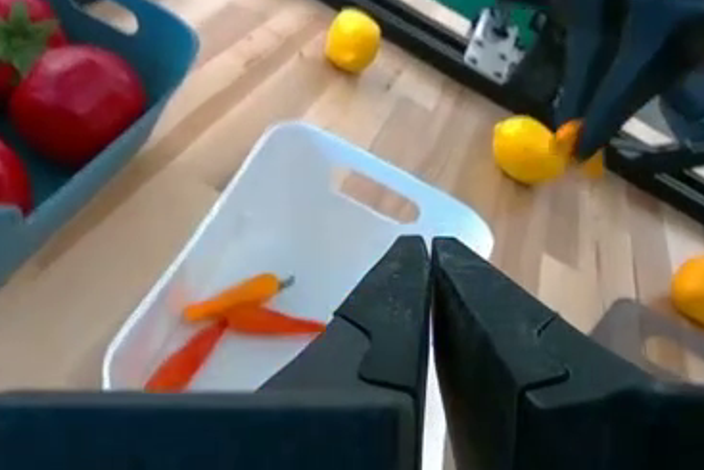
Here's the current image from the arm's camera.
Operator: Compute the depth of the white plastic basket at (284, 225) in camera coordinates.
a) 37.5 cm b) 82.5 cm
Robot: a
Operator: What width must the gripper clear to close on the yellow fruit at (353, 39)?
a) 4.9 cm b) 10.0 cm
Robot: a
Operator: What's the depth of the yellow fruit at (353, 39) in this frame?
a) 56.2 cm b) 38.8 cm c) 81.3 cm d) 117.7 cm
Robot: a
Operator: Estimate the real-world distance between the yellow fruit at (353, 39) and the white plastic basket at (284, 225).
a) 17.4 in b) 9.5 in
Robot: b
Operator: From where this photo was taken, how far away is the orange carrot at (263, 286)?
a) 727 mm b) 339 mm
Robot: b
